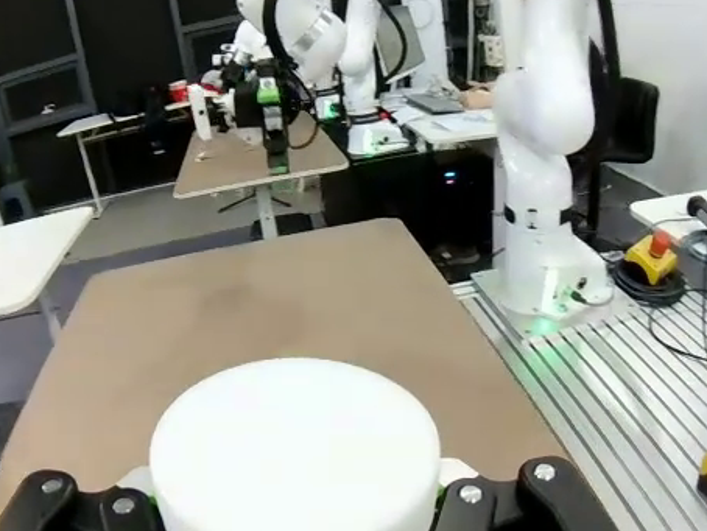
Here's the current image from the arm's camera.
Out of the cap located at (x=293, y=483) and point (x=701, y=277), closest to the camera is the cap located at (x=293, y=483).
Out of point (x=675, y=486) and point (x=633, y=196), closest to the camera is point (x=675, y=486).
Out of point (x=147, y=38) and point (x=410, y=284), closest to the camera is point (x=410, y=284).
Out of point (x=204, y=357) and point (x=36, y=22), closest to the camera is point (x=204, y=357).
